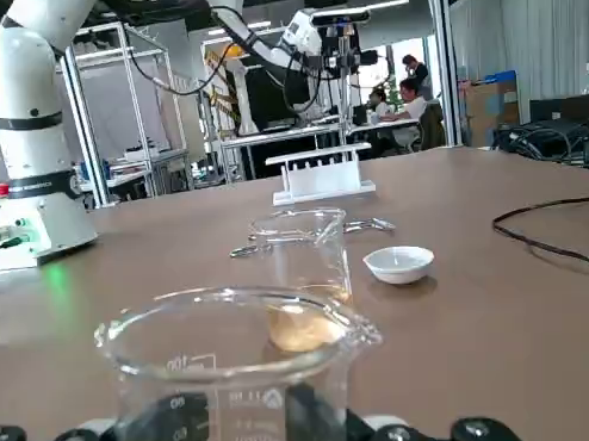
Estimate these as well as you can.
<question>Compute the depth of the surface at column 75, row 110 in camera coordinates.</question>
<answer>Depth: 142.0 cm.</answer>
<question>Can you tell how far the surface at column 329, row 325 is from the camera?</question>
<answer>16.5 cm from the camera.</answer>
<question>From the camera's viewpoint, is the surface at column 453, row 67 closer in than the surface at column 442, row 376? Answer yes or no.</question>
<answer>No</answer>
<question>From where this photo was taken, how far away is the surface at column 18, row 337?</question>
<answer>Its depth is about 47.7 cm.</answer>
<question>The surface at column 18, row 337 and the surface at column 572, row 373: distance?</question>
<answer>They're about 50.2 cm apart.</answer>
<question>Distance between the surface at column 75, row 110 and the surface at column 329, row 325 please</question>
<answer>Just about 148.7 cm.</answer>
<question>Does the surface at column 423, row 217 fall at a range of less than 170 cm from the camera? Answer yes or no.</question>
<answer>Yes</answer>
